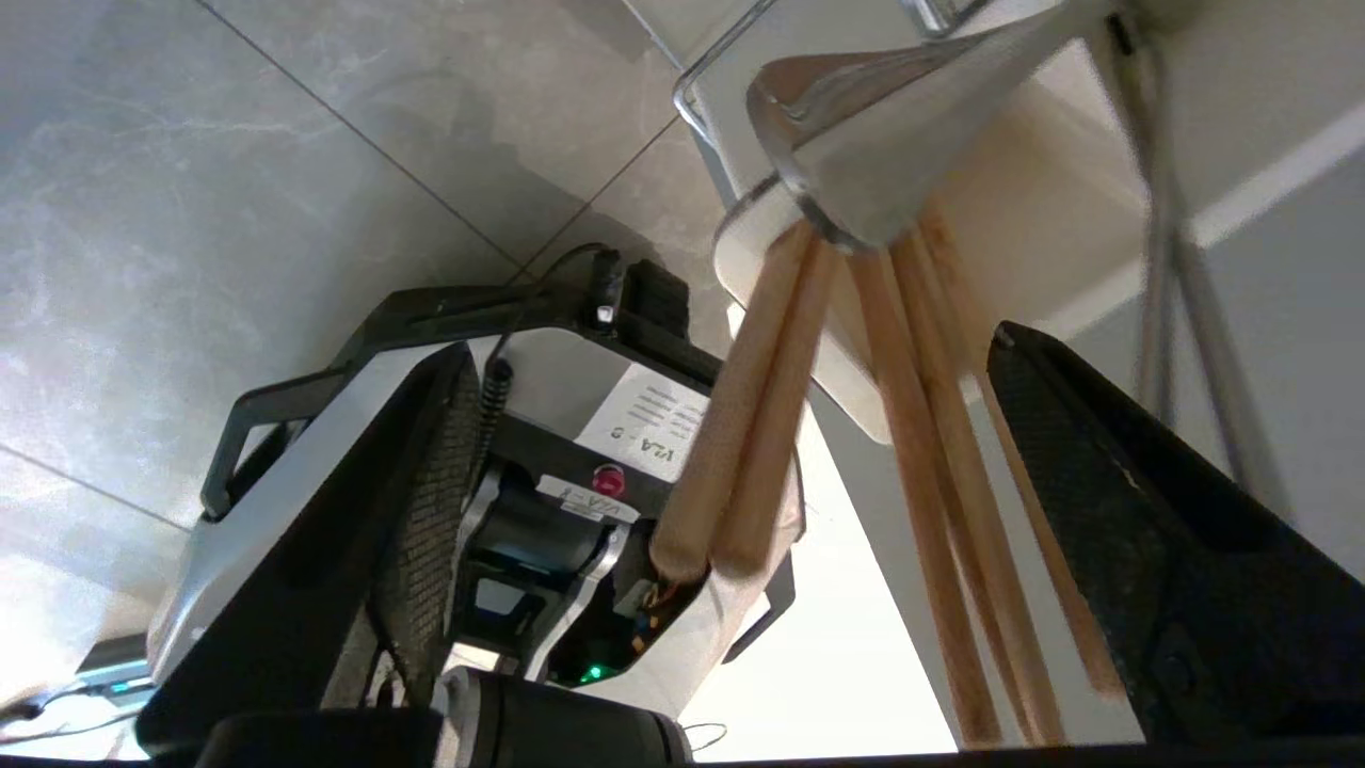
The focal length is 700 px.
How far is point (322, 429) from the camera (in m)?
0.600
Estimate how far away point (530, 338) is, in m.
0.539
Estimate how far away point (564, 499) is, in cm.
64.9
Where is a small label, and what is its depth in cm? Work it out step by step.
Position in the image: (584, 502)
Endpoints: (537, 485), (635, 520)
Span in the image = √((635 - 537)² + (520 - 485)²) = 104 px
True span ≈ 10.0 cm
Distance from the camera = focal length × true span / span in the image = 700 × 10.0 / 104 = 67.3 cm
